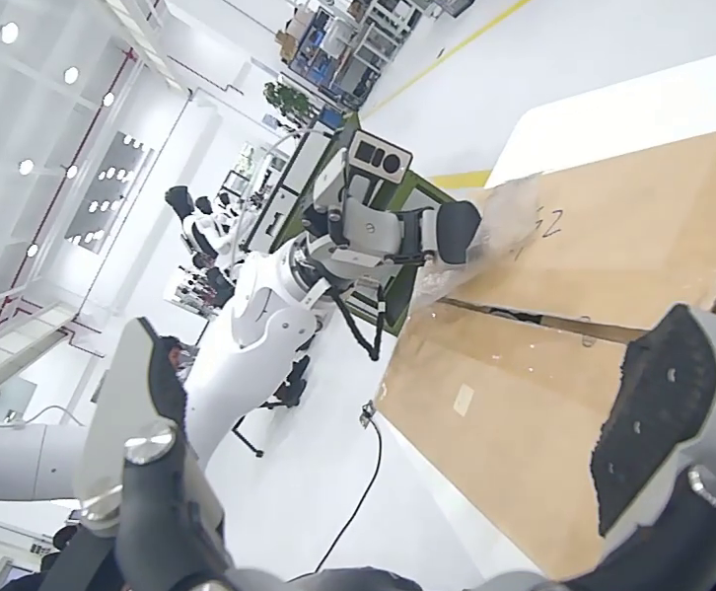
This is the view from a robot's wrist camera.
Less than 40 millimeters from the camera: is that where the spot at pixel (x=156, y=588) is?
no
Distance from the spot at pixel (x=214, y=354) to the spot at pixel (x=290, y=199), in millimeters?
1825 millimeters
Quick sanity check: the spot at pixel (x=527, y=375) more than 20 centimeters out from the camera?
yes
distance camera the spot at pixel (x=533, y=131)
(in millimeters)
765 millimeters
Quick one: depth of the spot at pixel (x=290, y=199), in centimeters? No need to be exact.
226 centimeters
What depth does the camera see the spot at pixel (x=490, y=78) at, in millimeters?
3100 millimeters
